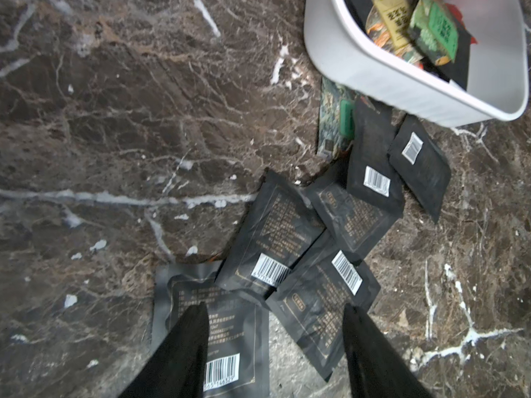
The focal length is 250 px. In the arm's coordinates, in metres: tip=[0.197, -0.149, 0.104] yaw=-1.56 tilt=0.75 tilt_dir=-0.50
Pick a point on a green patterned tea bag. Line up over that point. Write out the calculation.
Green patterned tea bag: at (332, 122)
Spot straight below the gripper: (230, 275)
Error right in the picture ≈ 0.089 m
Error up in the picture ≈ 0.118 m
Picture right, in the arm's axes = (cos(yaw), sin(yaw)) = (cos(-1.56), sin(-1.56)) = (0.011, -1.000)
Picture up, in the arm's axes = (-sin(yaw), cos(yaw)) = (1.000, 0.011)
Move = error right · picture right + error up · picture up = 0.089 · (0.011, -1.000) + 0.118 · (1.000, 0.011) = (0.119, -0.088) m
New position = tip + move = (0.197, -0.149) + (0.119, -0.088) = (0.316, -0.237) m
Length of the move = √(0.119² + (-0.088)²) = 0.148 m
Lined up before the move (within 0.02 m)? 0.148 ≥ 0.02, so no
